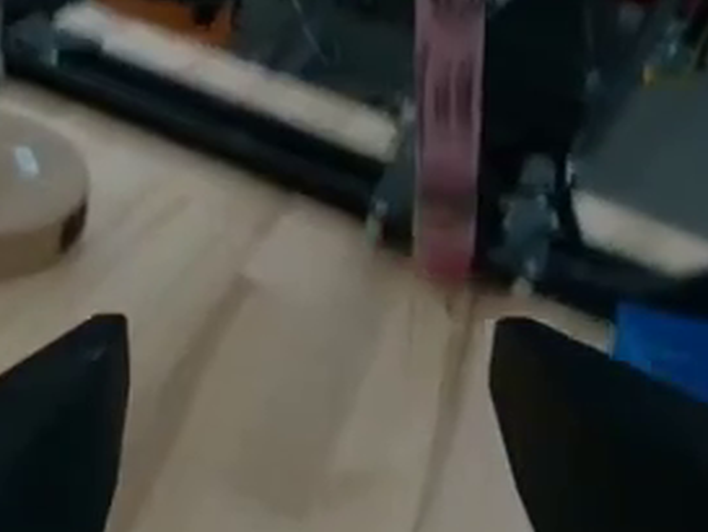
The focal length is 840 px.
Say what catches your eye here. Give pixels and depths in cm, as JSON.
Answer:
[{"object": "crayon", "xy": [449, 24], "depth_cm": 10.3}]

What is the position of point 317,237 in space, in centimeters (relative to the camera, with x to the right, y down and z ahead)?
(-2.7, -2.0, 57.6)

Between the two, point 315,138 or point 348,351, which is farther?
point 315,138

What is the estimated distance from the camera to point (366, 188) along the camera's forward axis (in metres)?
0.62

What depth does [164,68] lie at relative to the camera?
684 mm

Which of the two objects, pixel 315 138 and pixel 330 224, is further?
pixel 315 138

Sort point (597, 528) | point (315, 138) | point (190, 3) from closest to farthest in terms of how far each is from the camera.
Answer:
point (597, 528), point (315, 138), point (190, 3)

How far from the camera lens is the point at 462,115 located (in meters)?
0.11

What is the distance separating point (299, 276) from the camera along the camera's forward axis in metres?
0.53

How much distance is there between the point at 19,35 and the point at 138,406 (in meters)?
0.38

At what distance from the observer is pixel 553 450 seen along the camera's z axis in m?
0.10

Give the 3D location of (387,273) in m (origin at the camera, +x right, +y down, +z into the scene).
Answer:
(0.020, 0.004, 0.567)

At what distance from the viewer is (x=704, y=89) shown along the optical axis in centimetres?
382.6

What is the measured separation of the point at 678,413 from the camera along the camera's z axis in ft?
0.27

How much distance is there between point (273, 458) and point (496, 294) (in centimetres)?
23.5

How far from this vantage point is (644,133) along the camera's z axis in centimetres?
321.4

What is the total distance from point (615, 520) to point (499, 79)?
0.47 m

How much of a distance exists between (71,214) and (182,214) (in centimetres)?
9.9
